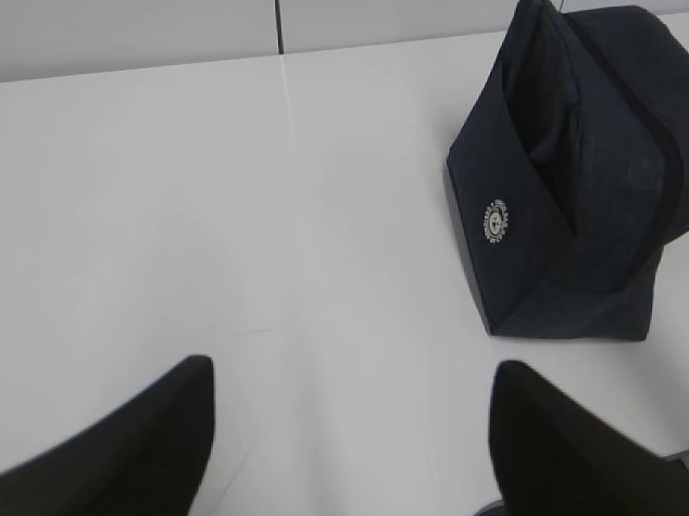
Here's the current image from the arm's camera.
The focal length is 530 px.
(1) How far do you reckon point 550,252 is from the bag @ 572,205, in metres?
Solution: Straight line: 0.036 m.
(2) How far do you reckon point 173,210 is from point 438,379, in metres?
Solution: Straight line: 0.290 m.
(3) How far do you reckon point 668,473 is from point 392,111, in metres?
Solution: Straight line: 0.584 m.
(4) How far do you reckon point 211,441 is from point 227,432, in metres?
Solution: Straight line: 0.264 m.
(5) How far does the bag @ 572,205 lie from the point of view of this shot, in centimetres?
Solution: 32.7 cm.
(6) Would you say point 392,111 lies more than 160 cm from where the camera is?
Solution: no
